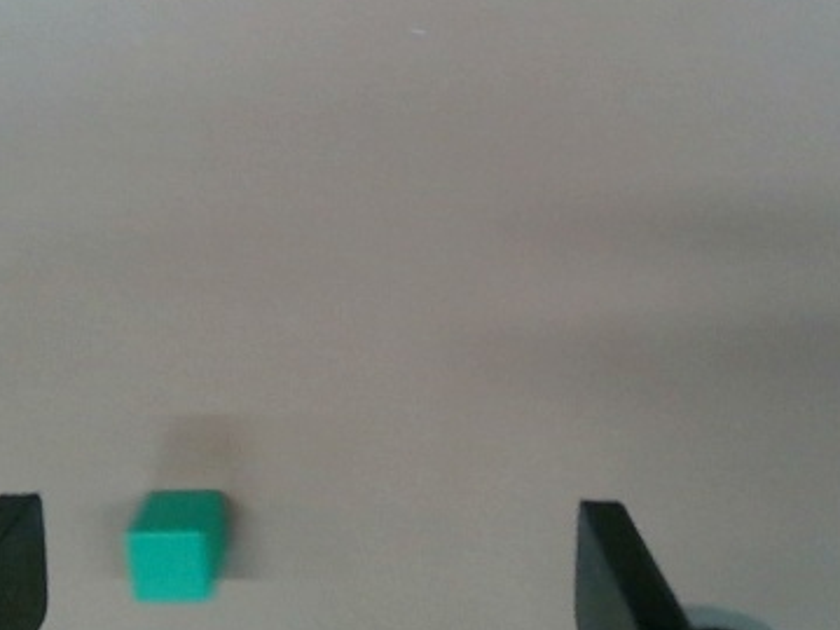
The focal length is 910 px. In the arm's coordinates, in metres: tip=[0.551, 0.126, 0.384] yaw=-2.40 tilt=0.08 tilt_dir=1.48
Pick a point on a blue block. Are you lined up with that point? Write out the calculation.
Blue block: pixel (178, 530)
Going straight down, the gripper lands at: (394, 183)
Offset right in the picture ≈ -0.131 m
Offset up in the picture ≈ -0.205 m
Picture right, in the arm's axes = (cos(yaw), sin(yaw)) = (cos(-2.40), sin(-2.40)) = (-0.737, -0.675)
Picture up, in the arm's axes = (-sin(yaw), cos(yaw)) = (0.675, -0.737)
Move = offset right × picture right + offset up × picture up = -0.131 × (-0.737, -0.675) + (-0.205) × (0.675, -0.737) = (-0.042, 0.240) m
Goal = tip + move = (0.551, 0.126) + (-0.042, 0.240) = (0.509, 0.366) m
Length of the move = √((-0.042)² + 0.240²) = 0.244 m
Lined up (within 0.02 m)? 0.244 ≥ 0.02, so no
